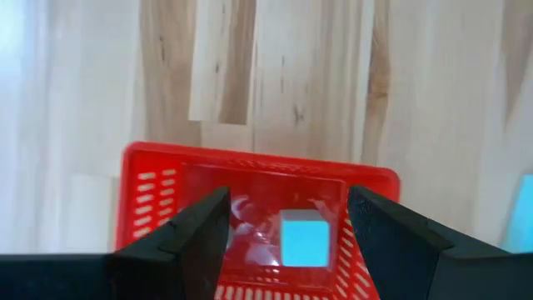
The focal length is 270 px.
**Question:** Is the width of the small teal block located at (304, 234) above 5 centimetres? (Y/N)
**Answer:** N

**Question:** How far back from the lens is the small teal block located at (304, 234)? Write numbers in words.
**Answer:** seventeen centimetres

